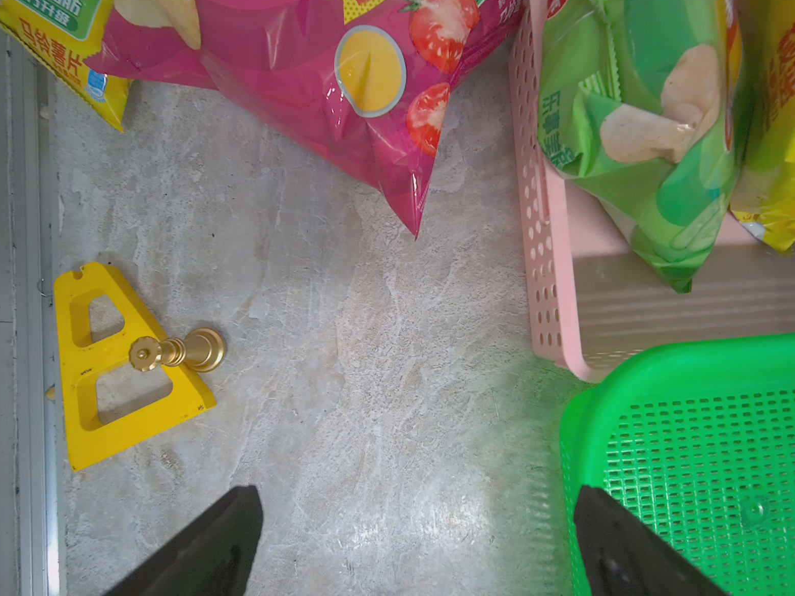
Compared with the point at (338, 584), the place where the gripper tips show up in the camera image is higher.
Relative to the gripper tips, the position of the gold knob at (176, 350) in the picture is higher.
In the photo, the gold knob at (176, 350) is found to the left of the gripper.
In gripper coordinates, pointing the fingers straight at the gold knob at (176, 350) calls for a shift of 0.15 m to the left and 0.03 m down.
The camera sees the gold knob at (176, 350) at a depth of 0.21 m.
